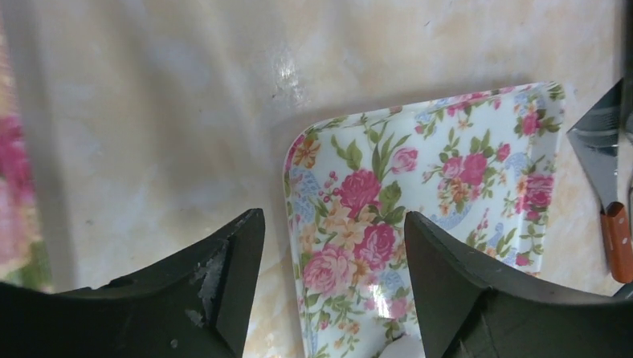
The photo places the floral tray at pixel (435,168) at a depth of twenty-two centimetres.
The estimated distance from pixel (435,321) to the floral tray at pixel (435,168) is thirteen centimetres.
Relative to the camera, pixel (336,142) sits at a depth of eighteen centimetres.
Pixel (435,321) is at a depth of ten centimetres.
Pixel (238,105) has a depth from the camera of fifteen centimetres.
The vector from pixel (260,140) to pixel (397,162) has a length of eight centimetres.
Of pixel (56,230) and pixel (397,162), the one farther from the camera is pixel (397,162).
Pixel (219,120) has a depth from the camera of fifteen centimetres.
